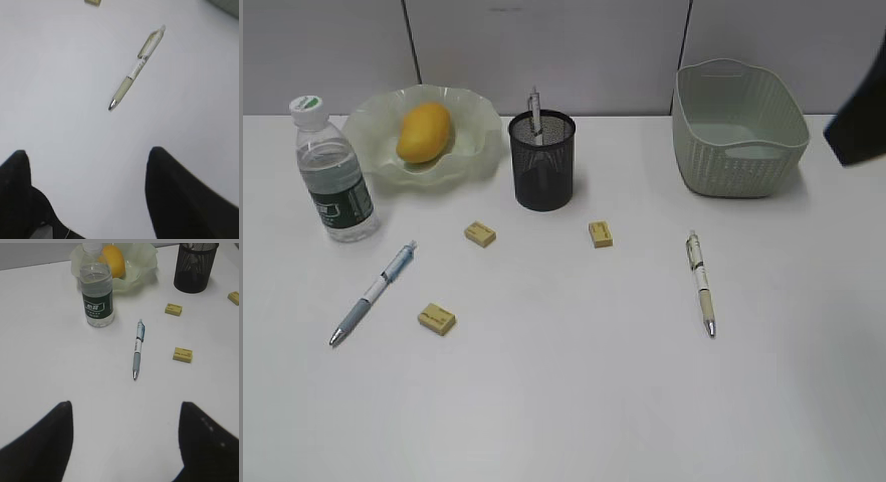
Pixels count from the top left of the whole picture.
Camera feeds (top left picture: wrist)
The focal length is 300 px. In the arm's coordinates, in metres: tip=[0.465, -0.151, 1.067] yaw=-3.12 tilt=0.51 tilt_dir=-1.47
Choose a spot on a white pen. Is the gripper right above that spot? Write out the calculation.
White pen: pixel (138, 66)
Where the gripper would land: (95, 145)
Offset right in the picture ≈ 0.061 m
Offset up in the picture ≈ 0.109 m
Picture right, in the arm's axes = (cos(yaw), sin(yaw)) = (cos(-3.12), sin(-3.12)) = (-1.000, -0.022)
Picture up, in the arm's axes = (-sin(yaw), cos(yaw)) = (0.022, -1.000)
Move = offset right * picture right + offset up * picture up = 0.061 * (-1.000, -0.022) + 0.109 * (0.022, -1.000) = (-0.059, -0.110) m
Target = tip + move = (0.465, -0.151) + (-0.059, -0.110) = (0.406, -0.261) m
Length of the move = sqrt((-0.059)^2 + (-0.110)^2) = 0.125 m
Lined up (within 0.02 m)? 0.125 >= 0.02, so no
